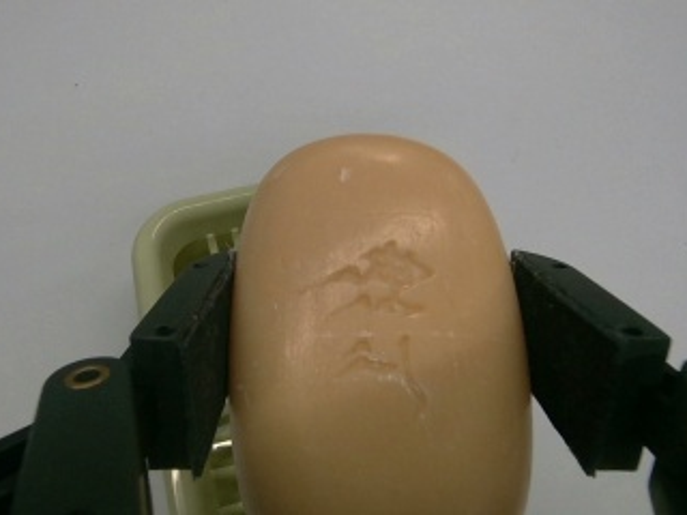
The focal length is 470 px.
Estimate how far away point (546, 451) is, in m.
0.153
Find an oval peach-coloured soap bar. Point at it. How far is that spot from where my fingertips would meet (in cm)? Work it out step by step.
Where the fingertips would meet: at (364, 288), depth ≈ 11.4 cm
Oval peach-coloured soap bar: at (378, 383), depth ≈ 7.3 cm
Ahead = object depth - fingertip depth = 7.3 - 11.4 = -4.1 cm
Right of the fingertips ≈ -0.1 cm
Down from the fingertips ≈ 1.2 cm
Distance = √(ahead² + right² + down²) = √((-4.1)² + (-0.1)² + 1.2²) = 4.3 cm
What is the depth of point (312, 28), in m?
0.255
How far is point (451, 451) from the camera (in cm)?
7.1
